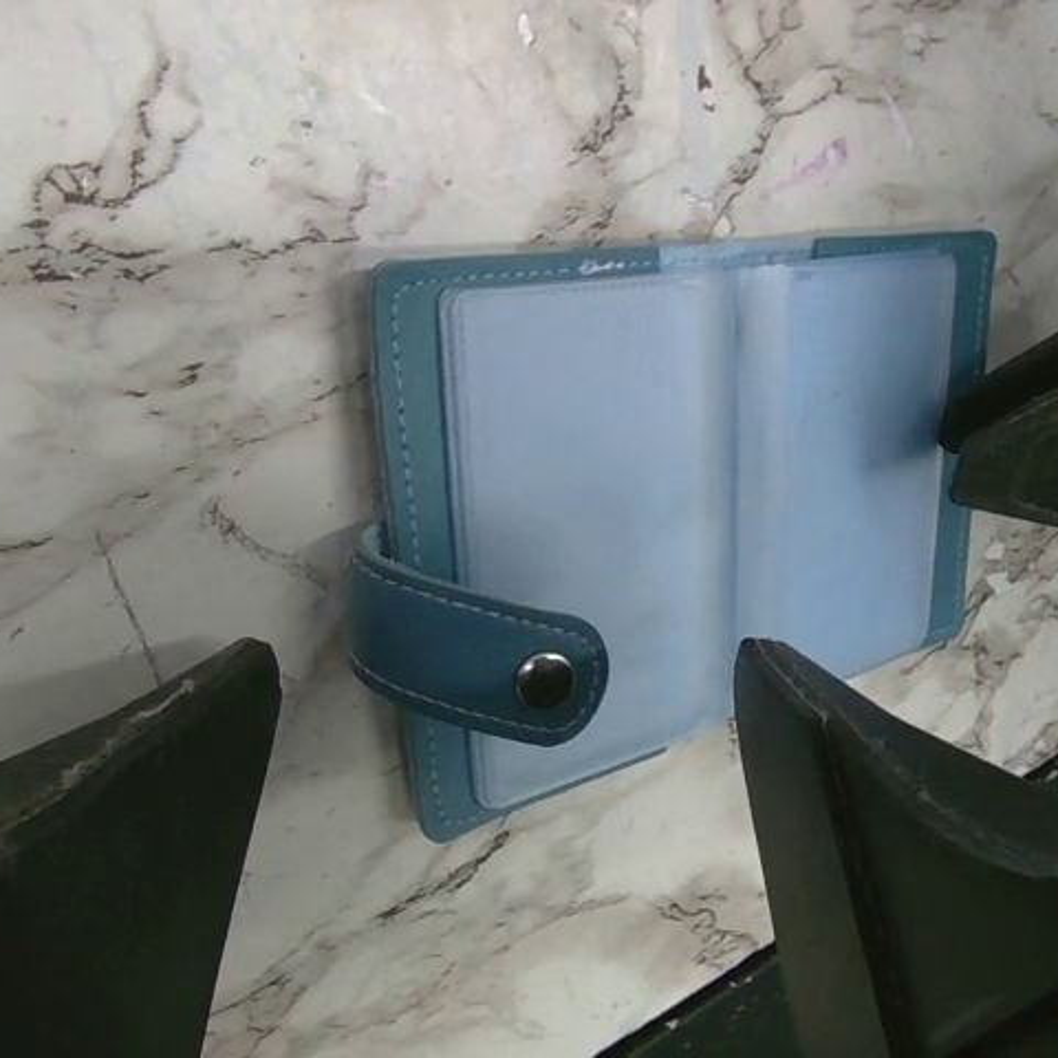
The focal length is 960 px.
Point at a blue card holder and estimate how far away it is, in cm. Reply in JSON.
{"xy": [660, 406], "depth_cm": 17.9}
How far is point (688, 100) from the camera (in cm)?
17.9
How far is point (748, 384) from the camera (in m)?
0.191
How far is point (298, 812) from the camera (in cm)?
16.9
